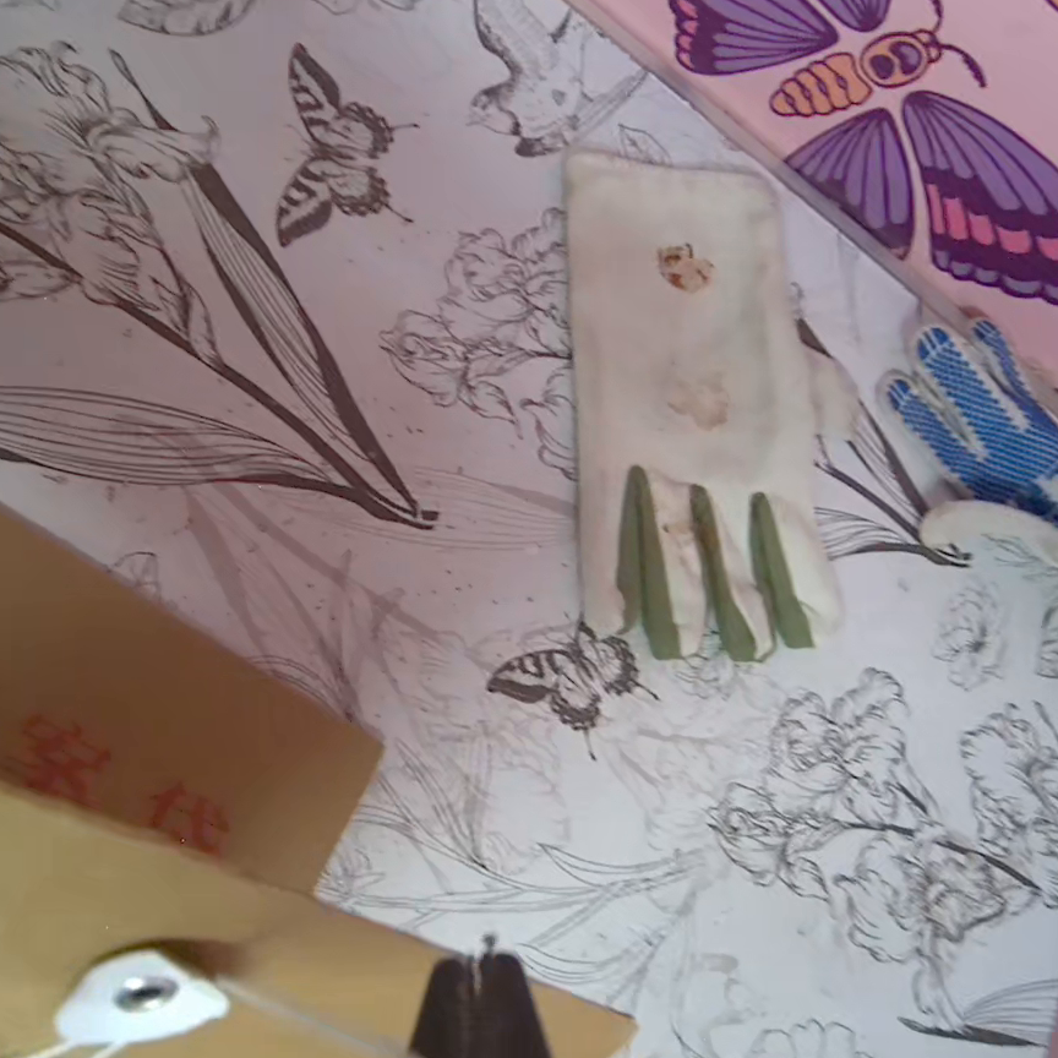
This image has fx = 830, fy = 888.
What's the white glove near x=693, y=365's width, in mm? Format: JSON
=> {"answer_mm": 131}
